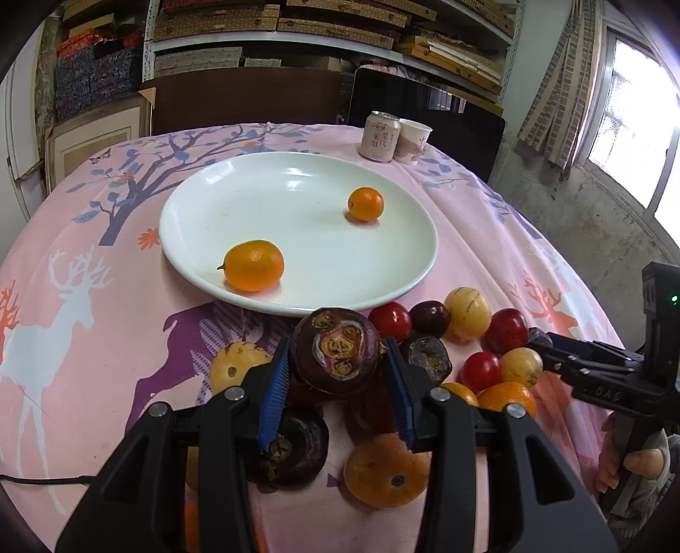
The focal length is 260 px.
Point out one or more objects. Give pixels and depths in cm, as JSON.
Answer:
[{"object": "white oval plate", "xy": [204, 204], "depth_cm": 23.5}, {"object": "dark mangosteen", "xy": [337, 353], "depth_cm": 10.0}, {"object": "heaped mixed fruit", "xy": [463, 340], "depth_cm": 19.3}]

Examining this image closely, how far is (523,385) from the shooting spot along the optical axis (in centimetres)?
12.6

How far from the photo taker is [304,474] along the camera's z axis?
99 millimetres

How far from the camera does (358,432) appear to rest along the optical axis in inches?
5.27

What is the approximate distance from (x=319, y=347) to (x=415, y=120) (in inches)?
50.32

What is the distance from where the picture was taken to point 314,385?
0.315 feet

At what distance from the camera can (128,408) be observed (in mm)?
108

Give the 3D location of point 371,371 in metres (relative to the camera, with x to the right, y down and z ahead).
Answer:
(0.014, 0.037, 0.100)

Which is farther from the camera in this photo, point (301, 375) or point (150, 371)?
point (150, 371)

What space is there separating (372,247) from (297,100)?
1.032m

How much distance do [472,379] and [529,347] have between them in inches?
2.83

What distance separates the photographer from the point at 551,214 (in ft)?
3.613

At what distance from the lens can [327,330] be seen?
0.105m

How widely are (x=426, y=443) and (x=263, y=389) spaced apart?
0.177 ft

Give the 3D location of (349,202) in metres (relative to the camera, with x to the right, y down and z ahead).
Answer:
(0.013, -0.079, 0.257)

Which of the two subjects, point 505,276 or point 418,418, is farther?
point 505,276

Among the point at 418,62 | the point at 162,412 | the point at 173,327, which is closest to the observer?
the point at 162,412

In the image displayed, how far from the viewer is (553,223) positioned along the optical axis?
110.3 cm
